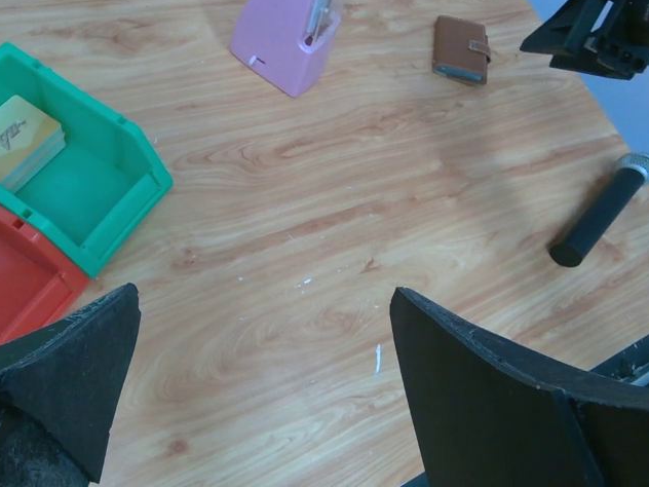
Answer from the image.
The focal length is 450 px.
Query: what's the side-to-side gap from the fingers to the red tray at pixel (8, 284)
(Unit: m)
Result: 0.227 m to the left to line up with the red tray at pixel (8, 284).
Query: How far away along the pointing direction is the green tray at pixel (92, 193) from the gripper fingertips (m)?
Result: About 0.232 m along the axis.
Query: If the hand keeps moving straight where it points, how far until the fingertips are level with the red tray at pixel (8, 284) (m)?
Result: Roughly 0.135 m.
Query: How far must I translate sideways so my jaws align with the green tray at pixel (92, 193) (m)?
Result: 0.172 m to the left, approximately.
